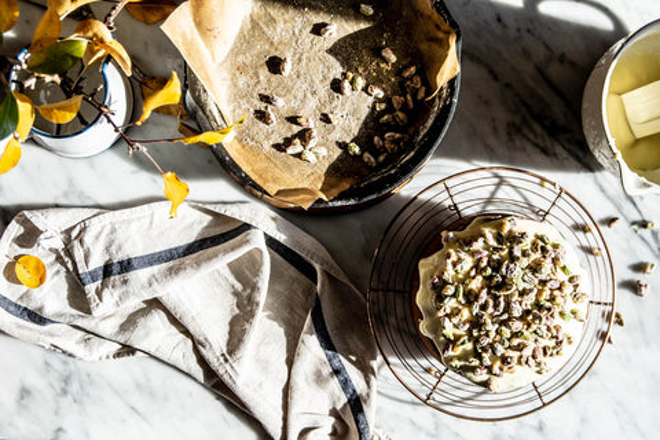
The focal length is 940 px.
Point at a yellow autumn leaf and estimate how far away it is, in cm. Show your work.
Location: (211, 135)
Opposite edges: (175, 140), (244, 121)
Size in pixels = √((244 − 175)² + (140 − 121)²) = 72 px
Real size ≈ 6.7 cm
Depth = focal length × real size / size in pixels = 940 × 6.7 / 72 = 87.5 cm
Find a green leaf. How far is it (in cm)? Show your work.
Location: (57, 57)
Opposite edges: (28, 69), (85, 46)
Size in pixels = √((85 − 28)² + (69 − 46)²) = 61 px
Real size ≈ 5.5 cm
Depth = focal length × real size / size in pixels = 940 × 5.5 / 61 = 84.8 cm
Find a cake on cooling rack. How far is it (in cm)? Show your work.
Location: (502, 301)
Opposite edges: (491, 217), (513, 387)
Size in pixels = √((513 − 491)² + (387 − 217)²) = 171 px
Real size ≈ 16.6 cm
Depth = focal length × real size / size in pixels = 940 × 16.6 / 171 = 91.3 cm
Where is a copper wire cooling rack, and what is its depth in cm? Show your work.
Location: (420, 239)
Opposite edges: (422, 399), (541, 176)
Size in pixels = √((541 − 422)² + (399 − 176)²) = 253 px
Real size ≈ 28.1 cm
Depth = focal length × real size / size in pixels = 940 × 28.1 / 253 = 104.4 cm
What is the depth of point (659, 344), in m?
1.043
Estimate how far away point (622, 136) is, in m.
0.979
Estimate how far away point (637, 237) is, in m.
1.041
